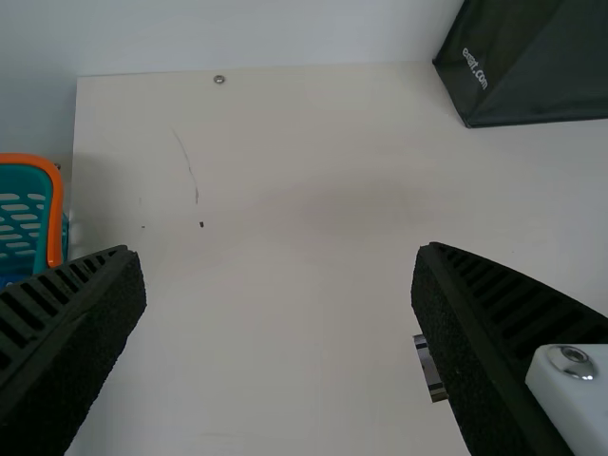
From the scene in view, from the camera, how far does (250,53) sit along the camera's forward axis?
0.47m

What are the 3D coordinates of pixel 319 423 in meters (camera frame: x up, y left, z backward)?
(-0.173, -0.013, -0.316)

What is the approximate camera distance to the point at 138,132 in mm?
424

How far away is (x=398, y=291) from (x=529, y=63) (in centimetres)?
29.3

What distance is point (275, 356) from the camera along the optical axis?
1.099ft

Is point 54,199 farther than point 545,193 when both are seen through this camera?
No

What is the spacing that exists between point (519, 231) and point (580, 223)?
0.09 meters

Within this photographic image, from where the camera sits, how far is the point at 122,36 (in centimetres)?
41.6

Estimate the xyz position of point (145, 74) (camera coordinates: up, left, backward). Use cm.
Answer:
(18.6, 19.9, -46.3)

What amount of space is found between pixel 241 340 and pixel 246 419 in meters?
0.07

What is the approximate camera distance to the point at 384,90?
0.51 metres

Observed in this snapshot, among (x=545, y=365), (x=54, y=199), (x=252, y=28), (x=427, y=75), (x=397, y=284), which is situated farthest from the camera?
(x=427, y=75)

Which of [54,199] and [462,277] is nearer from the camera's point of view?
[462,277]

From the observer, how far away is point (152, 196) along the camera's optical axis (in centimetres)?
39.1

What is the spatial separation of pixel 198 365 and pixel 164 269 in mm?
96

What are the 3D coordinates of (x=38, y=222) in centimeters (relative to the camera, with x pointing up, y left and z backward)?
(-0.1, 30.2, -41.7)

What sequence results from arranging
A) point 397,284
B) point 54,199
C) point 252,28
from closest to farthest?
point 54,199
point 397,284
point 252,28

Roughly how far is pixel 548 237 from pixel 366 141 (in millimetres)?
244

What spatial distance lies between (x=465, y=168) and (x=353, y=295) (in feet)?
0.75

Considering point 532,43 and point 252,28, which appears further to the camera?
point 252,28

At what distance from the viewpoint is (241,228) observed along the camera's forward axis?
1.271 feet

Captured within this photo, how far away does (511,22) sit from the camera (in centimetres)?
39.8

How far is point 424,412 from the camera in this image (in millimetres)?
330
